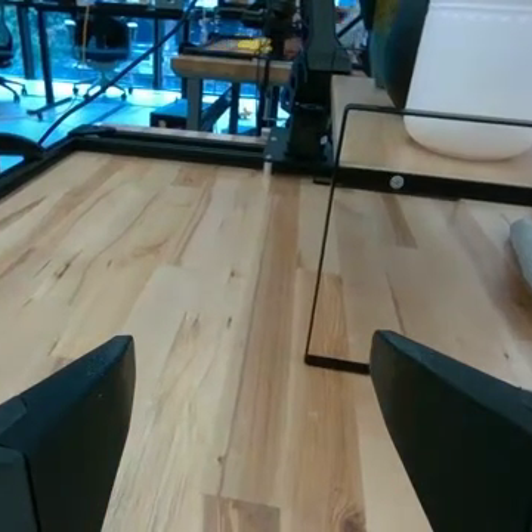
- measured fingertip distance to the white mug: 10.7 in
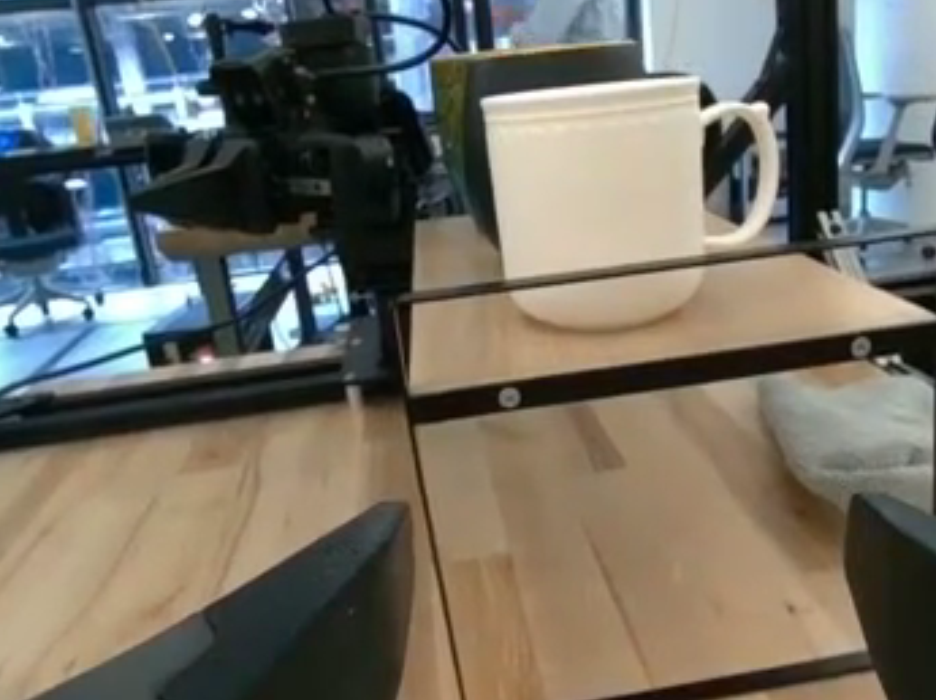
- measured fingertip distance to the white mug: 9.7 in
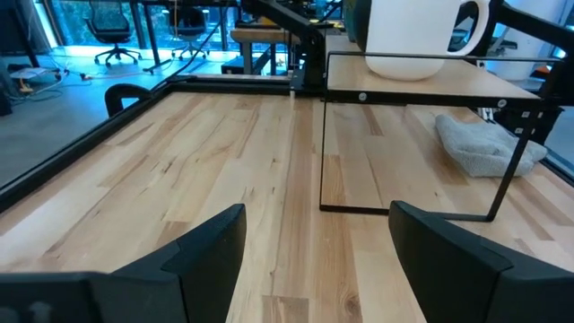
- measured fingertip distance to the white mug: 10.3 in
